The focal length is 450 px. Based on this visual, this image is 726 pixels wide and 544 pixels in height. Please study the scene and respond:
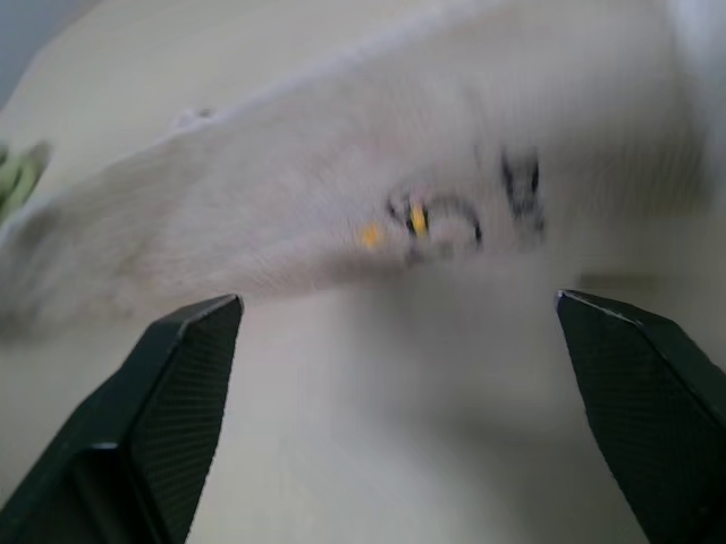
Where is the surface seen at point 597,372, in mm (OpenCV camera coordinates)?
(46, 19, 85)

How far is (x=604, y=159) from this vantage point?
4.58 inches

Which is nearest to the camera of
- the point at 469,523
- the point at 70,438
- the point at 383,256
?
the point at 70,438

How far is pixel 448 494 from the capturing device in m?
0.110

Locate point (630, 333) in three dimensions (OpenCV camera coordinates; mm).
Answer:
(46, 11, 74)

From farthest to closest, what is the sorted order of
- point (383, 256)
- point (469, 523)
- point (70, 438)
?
point (383, 256) > point (469, 523) > point (70, 438)

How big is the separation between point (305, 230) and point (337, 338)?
0.144 feet

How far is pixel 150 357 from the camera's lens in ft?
0.218

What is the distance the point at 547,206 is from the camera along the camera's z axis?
12.2 cm

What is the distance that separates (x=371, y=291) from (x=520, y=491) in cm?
7.2

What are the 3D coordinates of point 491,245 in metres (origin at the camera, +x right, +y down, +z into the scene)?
(0.039, -0.007, 0.129)

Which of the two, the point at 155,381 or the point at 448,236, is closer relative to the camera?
the point at 155,381

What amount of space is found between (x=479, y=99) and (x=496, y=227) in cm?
4.6

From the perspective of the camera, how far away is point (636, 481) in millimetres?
73

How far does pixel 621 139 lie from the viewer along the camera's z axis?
115mm

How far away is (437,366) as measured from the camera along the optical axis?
0.127 m

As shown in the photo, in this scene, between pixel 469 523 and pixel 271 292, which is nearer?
pixel 469 523

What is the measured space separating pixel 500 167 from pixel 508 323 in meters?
0.047

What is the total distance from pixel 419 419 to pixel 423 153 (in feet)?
0.278

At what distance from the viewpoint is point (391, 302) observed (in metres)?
0.143

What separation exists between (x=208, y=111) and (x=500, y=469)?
23.4cm

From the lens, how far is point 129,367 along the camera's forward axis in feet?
0.212

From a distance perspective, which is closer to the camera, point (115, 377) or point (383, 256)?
point (115, 377)
